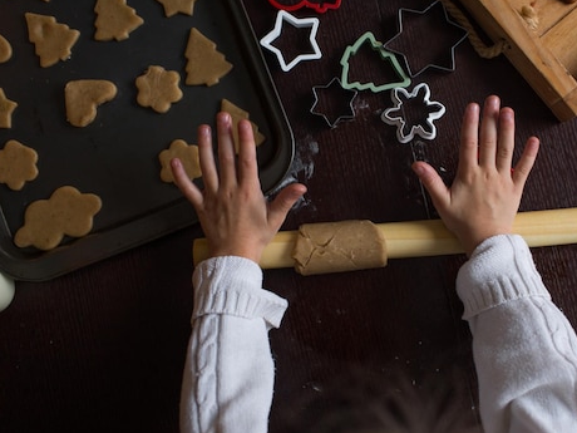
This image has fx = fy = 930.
Input: Give the depth of the sweater cuff at pixel (235, 291) relative to the camera. [centimetres] Round it.
Output: 77 cm
Input: How far is the metal snowflake cookie cutter at pixel (423, 33) from me, looking through this camera, in centimetres? Round it.
Output: 87 cm
Input: Please tell me the depth of the wooden rolling pin as seen from the camera. [centimetres] Round it.
Output: 82 cm
Input: In this picture, how far from the camera is the surface at (555, 83), in centimetres? Round it.
Output: 83 cm
Input: Report the point-to-point distance between the metal snowflake cookie cutter at pixel (423, 33) and the wooden rolling pin at pixel (449, 245). [centimetres] Round it.
Output: 20 cm
Input: What distance separates the surface at (429, 49) from the sweater cuff at pixel (235, 291), in centimetres? Round it.
Output: 29 cm
Input: How far away from the viewer does the surface at (429, 49) sit, in centimetres? Round it.
Output: 86 cm
Input: Where along the depth axis is the surface at (15, 309), counting from the camera, in centimetres? Round it.
Output: 80 cm
